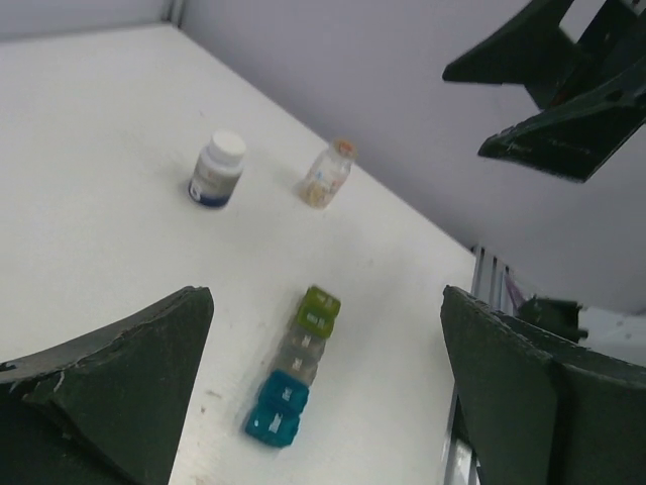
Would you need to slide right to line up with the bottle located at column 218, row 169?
no
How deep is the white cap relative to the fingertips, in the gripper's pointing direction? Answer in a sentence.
The along-axis distance from the fingertips to the white cap works out to 27.0 cm.
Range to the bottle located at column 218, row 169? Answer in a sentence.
As far as I can tell, the bottle located at column 218, row 169 is 43.0 cm from the camera.
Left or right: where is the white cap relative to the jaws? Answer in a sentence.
Horizontally, the white cap is offset from the gripper to the left.
